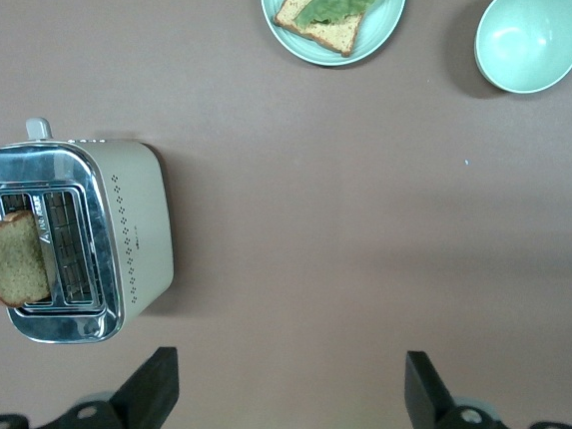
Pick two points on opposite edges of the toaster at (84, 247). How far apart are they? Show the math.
Physical span ≈ 25.8 cm
Edge pixels: (72, 139), (96, 341)
Span in pixels = √((96 − 72)² + (341 − 139)²) = 203 px
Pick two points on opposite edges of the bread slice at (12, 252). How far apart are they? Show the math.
Physical span ≈ 10.5 cm
Edge pixels: (5, 217), (24, 303)
Span in pixels = √((24 − 5)² + (303 − 217)²) = 88 px
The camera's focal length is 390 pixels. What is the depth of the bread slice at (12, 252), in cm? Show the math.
Depth = focal length × physical span ÷ span in pixels = 390 × 10.5 ÷ 88 = 46.5 cm
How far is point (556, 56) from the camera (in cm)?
51.8
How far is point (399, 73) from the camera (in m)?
0.562
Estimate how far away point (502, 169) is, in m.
0.583
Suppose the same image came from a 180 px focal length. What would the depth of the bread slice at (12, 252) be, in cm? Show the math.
Depth = focal length × physical span ÷ span in pixels = 180 × 10.5 ÷ 88 = 21.5 cm
